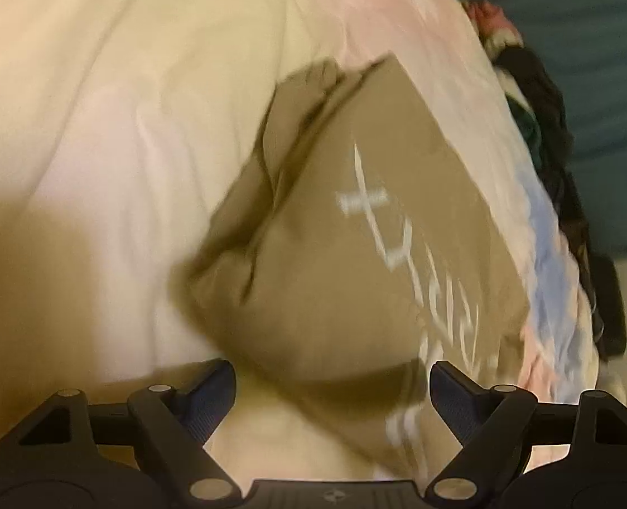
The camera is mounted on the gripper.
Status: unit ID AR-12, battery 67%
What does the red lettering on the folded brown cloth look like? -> The lettering on the brown cloth is white, not red, and looks like large, slanted strokes.
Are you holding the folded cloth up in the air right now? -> No, it's lying on the bedspread.
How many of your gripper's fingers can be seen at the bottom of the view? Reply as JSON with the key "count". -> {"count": 2}
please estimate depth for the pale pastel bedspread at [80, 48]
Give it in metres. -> Maybe 0.122 meters.
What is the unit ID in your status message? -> The unit ID is AR-12.
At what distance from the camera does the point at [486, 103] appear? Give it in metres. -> I'd estimate 0.516 meters.
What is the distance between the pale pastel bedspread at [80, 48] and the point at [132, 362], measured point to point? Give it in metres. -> Close to 0.114 meters.
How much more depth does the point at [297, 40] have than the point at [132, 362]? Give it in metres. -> It's 0.098 meters deeper.
